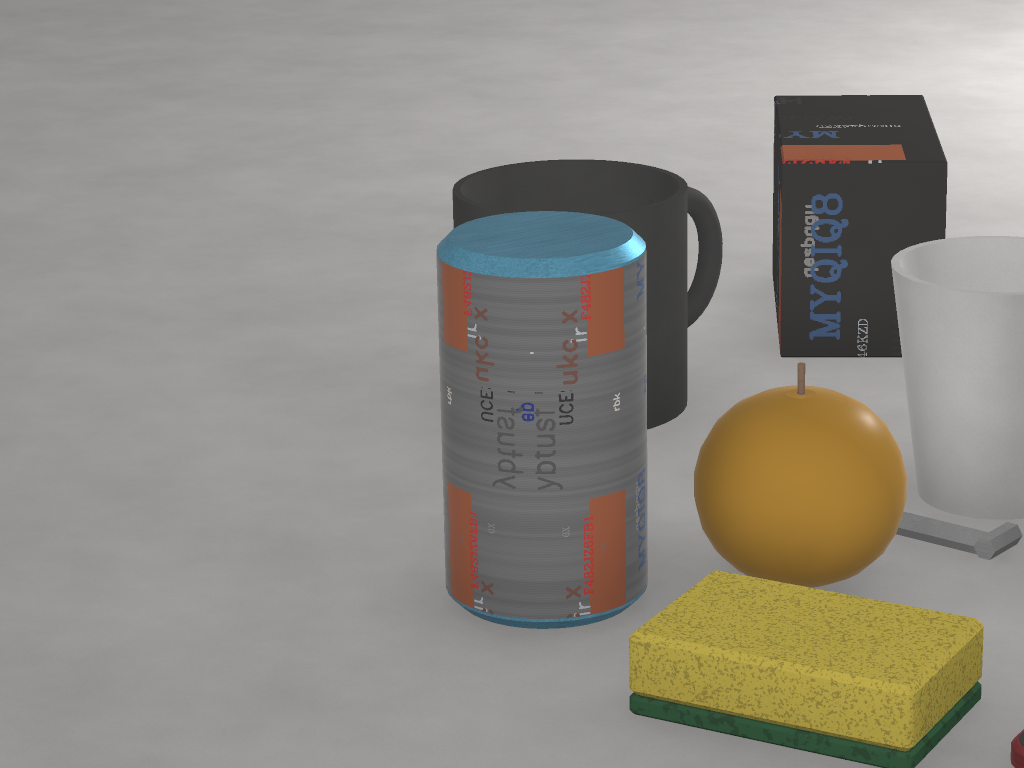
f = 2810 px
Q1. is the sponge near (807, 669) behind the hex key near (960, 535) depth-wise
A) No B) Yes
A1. A

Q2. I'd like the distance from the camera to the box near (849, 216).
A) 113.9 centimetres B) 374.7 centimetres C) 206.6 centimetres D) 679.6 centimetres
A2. A

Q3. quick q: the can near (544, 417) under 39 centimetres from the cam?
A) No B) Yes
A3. A

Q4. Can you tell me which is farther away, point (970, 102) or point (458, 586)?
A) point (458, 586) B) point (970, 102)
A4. B

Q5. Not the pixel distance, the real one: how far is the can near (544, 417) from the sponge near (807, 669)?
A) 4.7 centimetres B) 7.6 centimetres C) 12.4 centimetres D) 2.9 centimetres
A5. C

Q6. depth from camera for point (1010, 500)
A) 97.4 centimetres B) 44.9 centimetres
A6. A

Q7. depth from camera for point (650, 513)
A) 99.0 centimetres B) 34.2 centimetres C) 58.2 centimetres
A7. A

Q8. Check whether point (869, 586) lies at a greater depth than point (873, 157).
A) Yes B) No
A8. B

